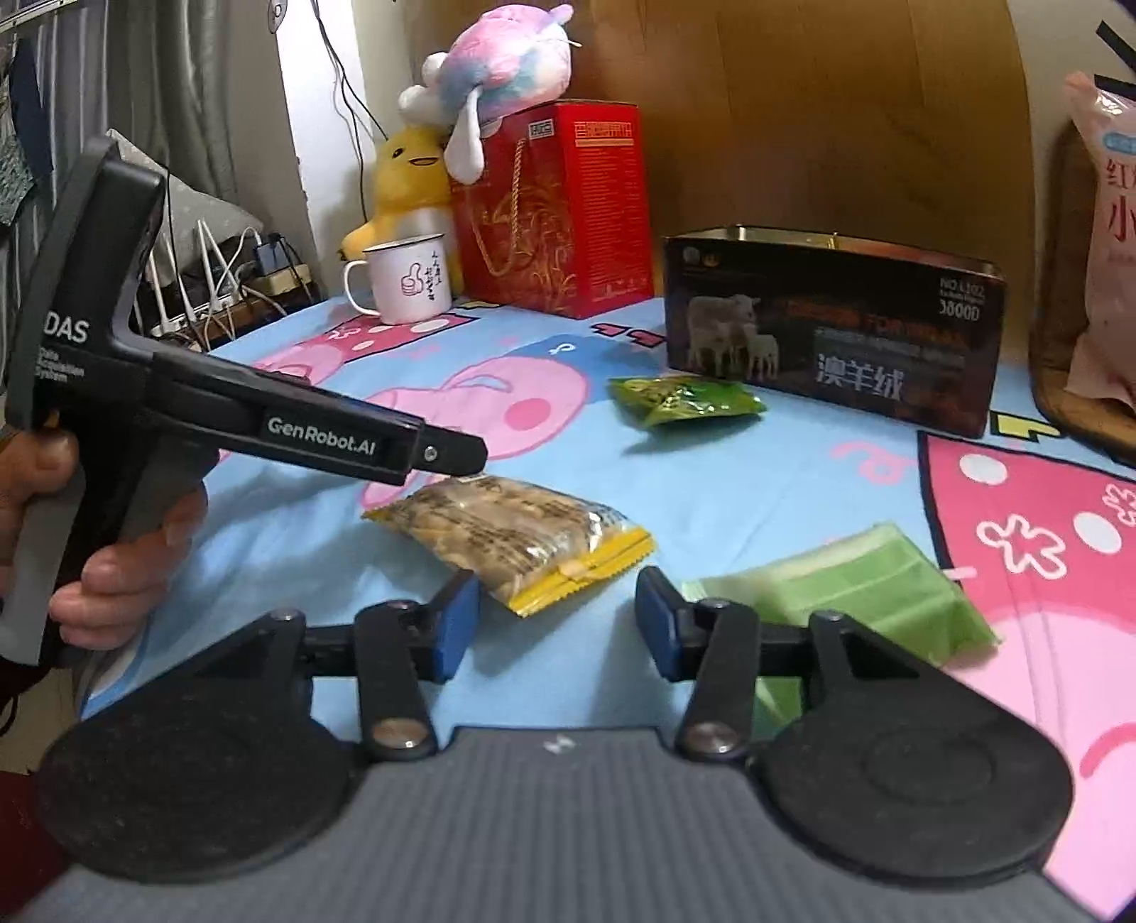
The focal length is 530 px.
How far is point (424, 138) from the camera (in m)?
0.53
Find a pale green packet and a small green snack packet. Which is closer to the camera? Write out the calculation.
Pale green packet: pixel (873, 575), depth ≈ 12.8 cm
Small green snack packet: pixel (680, 395), depth ≈ 25.1 cm
Depths: 12.8 < 25.1
Closer to the camera: pale green packet
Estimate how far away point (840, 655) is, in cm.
6.9
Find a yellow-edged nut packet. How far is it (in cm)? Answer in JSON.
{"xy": [534, 543], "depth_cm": 14.2}
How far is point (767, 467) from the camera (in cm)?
22.1
